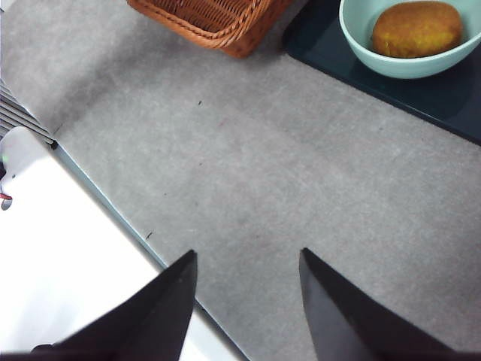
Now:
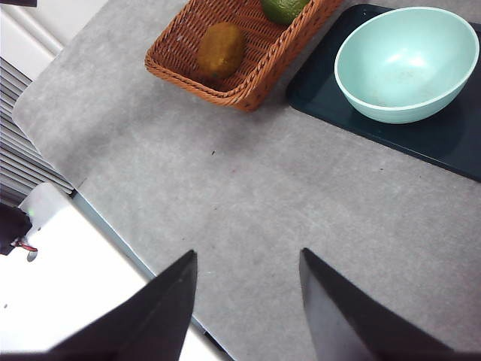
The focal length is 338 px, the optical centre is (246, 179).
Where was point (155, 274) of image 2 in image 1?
[134, 229]
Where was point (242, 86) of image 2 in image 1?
[233, 26]
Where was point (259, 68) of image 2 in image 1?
[254, 6]
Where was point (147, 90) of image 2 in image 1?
[129, 28]
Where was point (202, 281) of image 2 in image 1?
[184, 239]
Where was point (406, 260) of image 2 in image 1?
[398, 227]
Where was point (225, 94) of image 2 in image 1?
[213, 35]
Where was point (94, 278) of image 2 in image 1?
[71, 231]
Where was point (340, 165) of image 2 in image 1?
[336, 123]
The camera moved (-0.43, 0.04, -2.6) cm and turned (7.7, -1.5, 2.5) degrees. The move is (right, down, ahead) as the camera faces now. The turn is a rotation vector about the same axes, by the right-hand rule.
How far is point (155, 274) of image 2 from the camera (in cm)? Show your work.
In image 1: (134, 229)
Lens distortion: small
With the camera's turn undone = (134, 229) rotated by (-7.7, 1.5, -2.5) degrees = (144, 281)
Shift in x = 144 − 155 = -11 px
Pixels from centre = 144 − 246 = -102 px
Depth = (focal length × move right − pixels from centre × move ahead) / shift = (338 × (-0.43) − (-102) × (-2.6)) / (-11) = (-145.34 − 265.2) / (-11) = -410.54 / (-11) = 37.3 cm
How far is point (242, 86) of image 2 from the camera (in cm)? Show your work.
In image 1: (233, 26)
Lens distortion: small
With the camera's turn undone = (233, 26) rotated by (-7.7, 1.5, -2.5) degrees = (237, 78)
Shift in y = 78 − 86 = -8 px, too small to triangulate
Estimated depth ≈ 36.6 cm
